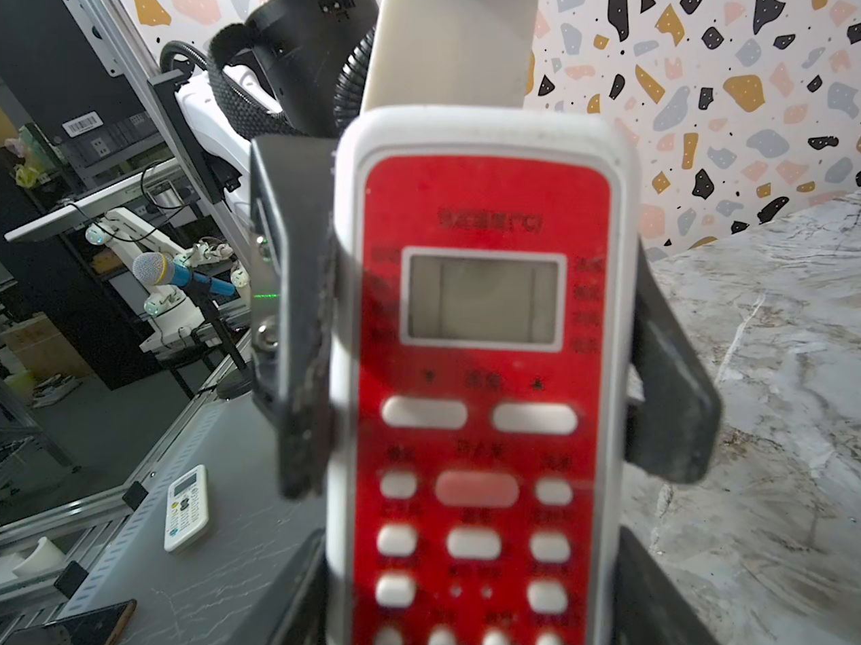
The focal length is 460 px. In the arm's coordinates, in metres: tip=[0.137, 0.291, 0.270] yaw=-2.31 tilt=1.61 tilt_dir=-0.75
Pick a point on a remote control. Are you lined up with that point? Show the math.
Remote control: at (480, 381)
Where the gripper would land if it went straight down: (464, 552)
Gap right in the image ≈ 0.016 m
Gap up in the image ≈ -0.003 m
Image right, in the arm's axes = (cos(yaw), sin(yaw)) = (cos(-2.31), sin(-2.31)) = (-0.674, -0.739)
Image up, in the arm's axes = (-sin(yaw), cos(yaw)) = (0.739, -0.674)
Move = gap right × image right + gap up × image up = 0.016 × (-0.674, -0.739) + (-0.003) × (0.739, -0.674) = (-0.013, -0.010) m
New position = tip + move = (0.137, 0.291) + (-0.013, -0.010) = (0.124, 0.281) m
Length of the move = √((-0.013)² + (-0.010)²) = 0.016 m
Lined up (within 0.02 m)? 0.016 < 0.02, so yes
